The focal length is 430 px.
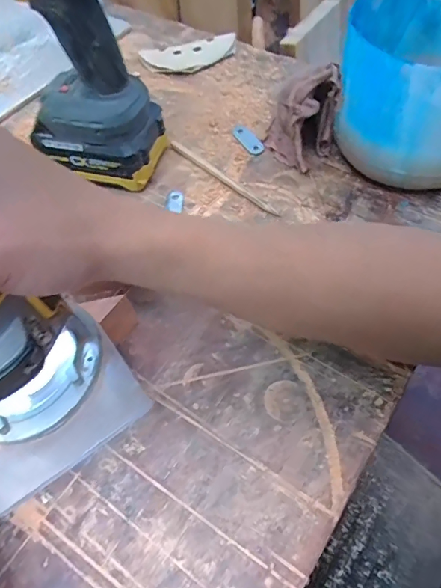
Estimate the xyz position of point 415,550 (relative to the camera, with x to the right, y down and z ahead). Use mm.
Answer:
(215, 284, 475)

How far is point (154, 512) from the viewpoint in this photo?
0.870 feet

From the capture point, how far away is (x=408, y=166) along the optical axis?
0.351m

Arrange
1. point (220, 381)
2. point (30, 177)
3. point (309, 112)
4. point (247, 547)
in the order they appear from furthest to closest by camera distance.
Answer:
point (309, 112) → point (220, 381) → point (247, 547) → point (30, 177)

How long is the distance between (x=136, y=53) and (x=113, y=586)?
564 millimetres

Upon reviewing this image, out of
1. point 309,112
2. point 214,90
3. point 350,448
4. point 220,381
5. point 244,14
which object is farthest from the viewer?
point 244,14

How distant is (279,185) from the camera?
0.407 meters

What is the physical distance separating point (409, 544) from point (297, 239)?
0.433 meters

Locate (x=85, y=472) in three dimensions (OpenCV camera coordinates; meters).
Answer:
(-0.088, 0.117, 0.281)

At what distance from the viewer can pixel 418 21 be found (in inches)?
15.31

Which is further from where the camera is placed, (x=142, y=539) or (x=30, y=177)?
(x=142, y=539)

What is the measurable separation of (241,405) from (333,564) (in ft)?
1.024

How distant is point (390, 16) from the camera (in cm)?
39.4

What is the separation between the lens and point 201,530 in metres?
0.258

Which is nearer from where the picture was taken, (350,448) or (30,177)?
(30,177)

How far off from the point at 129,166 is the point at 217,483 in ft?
0.907

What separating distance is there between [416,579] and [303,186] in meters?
0.430

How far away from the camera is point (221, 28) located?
3.985ft

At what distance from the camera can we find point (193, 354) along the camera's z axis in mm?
320

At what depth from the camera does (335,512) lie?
0.258 meters

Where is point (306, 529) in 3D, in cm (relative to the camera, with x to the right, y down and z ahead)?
(5.1, 13.9, 25.4)

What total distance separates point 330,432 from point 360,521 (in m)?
0.288

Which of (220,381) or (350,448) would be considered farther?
(220,381)
